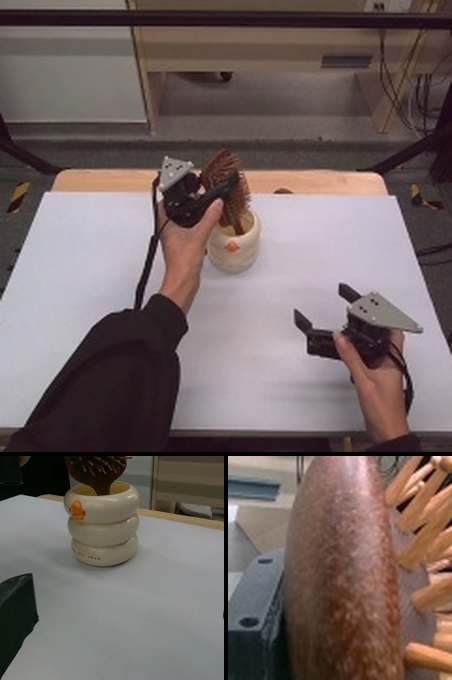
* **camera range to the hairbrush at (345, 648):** 0.069m.
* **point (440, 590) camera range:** 0.095m.
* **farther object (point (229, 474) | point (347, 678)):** Point (229, 474).
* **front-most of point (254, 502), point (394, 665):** Point (394, 665).
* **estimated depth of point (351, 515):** 0.076m.
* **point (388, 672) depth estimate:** 0.068m.
